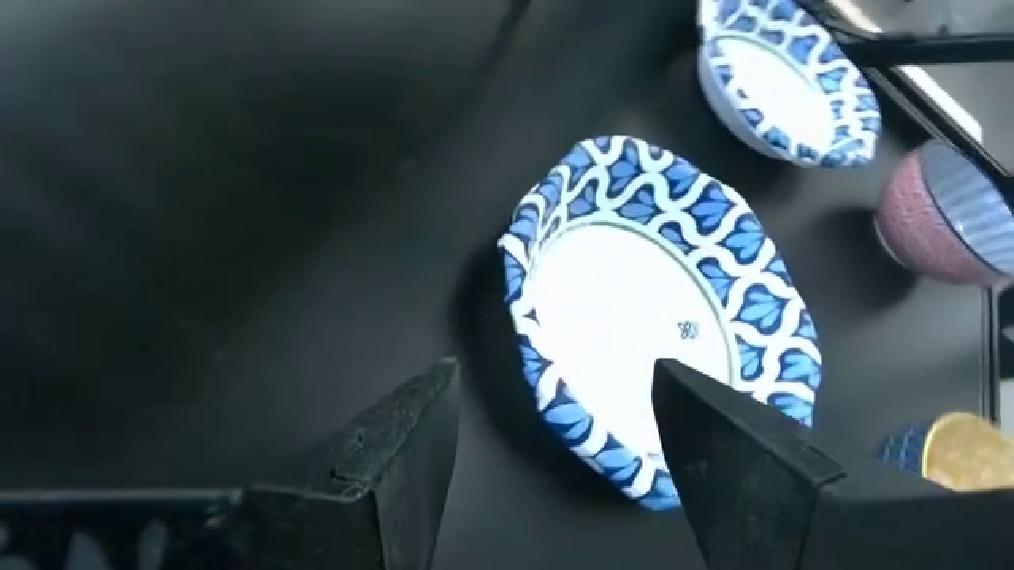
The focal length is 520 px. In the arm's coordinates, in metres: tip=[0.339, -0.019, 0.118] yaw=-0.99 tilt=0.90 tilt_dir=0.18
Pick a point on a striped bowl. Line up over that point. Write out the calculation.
Striped bowl: pixel (945, 219)
Spot straight below the gripper: (405, 454)
Offset right in the image ~ 0.368 m
Offset up in the image ~ 0.180 m
Image right, in the arm's axes = (cos(yaw), sin(yaw)) = (cos(-0.99), sin(-0.99)) = (0.549, -0.836)
Image up, in the arm's axes = (-sin(yaw), cos(yaw)) = (0.836, 0.549)
Move = offset right * image right + offset up * image up = 0.368 * (0.549, -0.836) + 0.180 * (0.836, 0.549) = (0.353, -0.209) m
Target = tip + move = (0.339, -0.019) + (0.353, -0.209) = (0.692, -0.228) m
Distance to move = sqrt(0.353**2 + (-0.209)**2) = 0.410 m
Already lined up (within 0.02 m)? 0.410 >= 0.02, so no
